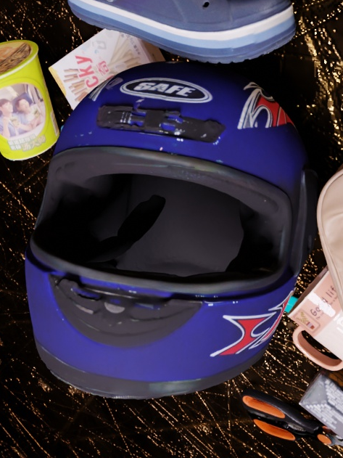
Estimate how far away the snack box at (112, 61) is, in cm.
75.2
